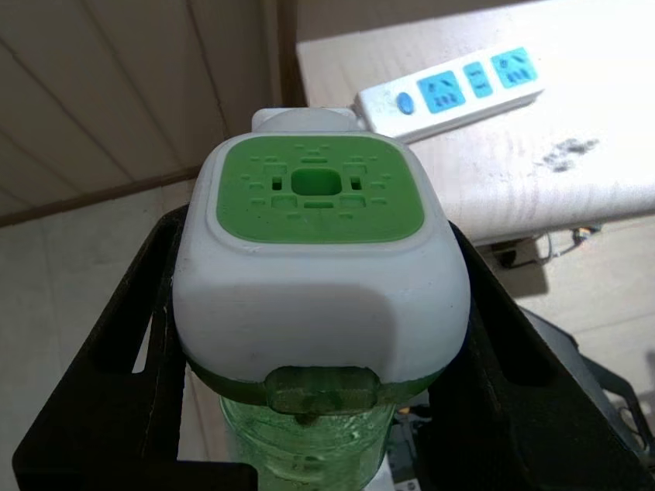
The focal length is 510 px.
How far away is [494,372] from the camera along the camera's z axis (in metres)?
0.082

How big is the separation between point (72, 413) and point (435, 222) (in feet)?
0.210

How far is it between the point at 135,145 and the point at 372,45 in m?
0.628

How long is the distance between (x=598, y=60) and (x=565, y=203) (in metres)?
0.142

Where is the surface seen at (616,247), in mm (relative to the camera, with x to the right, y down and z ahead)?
(675, 5, 1290)

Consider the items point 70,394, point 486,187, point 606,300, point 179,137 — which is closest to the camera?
point 70,394

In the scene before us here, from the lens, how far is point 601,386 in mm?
998

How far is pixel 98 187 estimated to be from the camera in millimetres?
1092

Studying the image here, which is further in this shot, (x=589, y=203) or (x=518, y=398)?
(x=589, y=203)

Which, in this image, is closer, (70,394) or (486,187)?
(70,394)

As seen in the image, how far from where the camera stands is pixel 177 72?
2.486 ft

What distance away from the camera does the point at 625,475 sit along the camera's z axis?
0.226 feet

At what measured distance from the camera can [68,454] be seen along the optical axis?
2.47 inches

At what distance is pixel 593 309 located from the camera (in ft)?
4.140

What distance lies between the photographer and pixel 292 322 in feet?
0.250

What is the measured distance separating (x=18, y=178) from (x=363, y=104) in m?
0.832

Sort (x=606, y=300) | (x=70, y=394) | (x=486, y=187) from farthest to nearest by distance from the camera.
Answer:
(x=606, y=300)
(x=486, y=187)
(x=70, y=394)

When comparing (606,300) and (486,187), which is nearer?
(486,187)

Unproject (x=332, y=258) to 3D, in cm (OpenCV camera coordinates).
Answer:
(0.0, 0.2, 7.8)

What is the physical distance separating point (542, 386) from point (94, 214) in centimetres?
126.3

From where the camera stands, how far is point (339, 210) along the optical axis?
0.279 ft

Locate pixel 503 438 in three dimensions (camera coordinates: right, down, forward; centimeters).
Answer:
(2.4, 2.7, 7.4)
